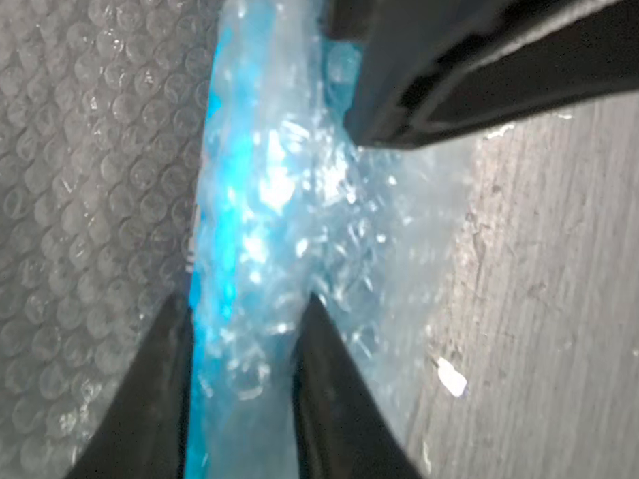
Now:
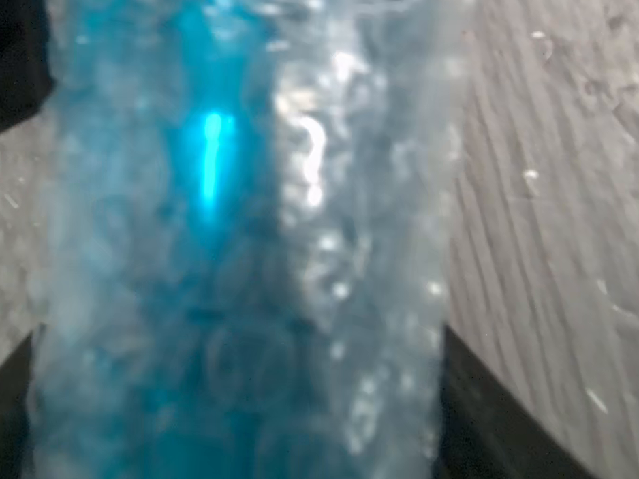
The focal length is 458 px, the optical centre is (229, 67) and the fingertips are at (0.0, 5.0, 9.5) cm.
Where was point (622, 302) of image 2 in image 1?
[430, 339]
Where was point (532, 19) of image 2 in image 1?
[459, 165]
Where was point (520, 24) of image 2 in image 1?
[452, 164]
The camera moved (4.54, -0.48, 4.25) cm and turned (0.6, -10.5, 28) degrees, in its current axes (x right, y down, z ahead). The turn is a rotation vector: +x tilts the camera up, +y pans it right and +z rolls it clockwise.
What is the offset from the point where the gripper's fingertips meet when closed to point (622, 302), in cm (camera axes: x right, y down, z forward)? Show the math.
Same point in image 1: (430, 339)
Lens distortion: small, but non-square pixels can throw off triangulation
Depth by eye: about 8.6 cm
Right of the camera: about 7.4 cm
Down from the camera: about 4.2 cm
Offset = (right, down, depth) - fingertips = (7.4, 4.2, 8.6) - (0.0, 5.0, 9.5) = (7.4, -0.8, -0.9) cm
Between the fingers? no
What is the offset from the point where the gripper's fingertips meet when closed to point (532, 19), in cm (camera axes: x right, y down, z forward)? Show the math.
Same point in image 1: (459, 165)
Lens distortion: small, but non-square pixels can throw off triangulation
Depth by eye: about 8.8 cm
Right of the camera = (x - centre x) * depth / focal length = (532 - 229) * 8.8 / 458 = 5.8 cm
Down from the camera = (y - centre y) * depth / focal length = (19 - 67) * 8.8 / 458 = -0.9 cm
Offset = (right, down, depth) - fingertips = (5.8, -0.9, 8.8) - (0.0, 5.0, 9.5) = (5.8, -5.9, -0.7) cm
Between the fingers? no
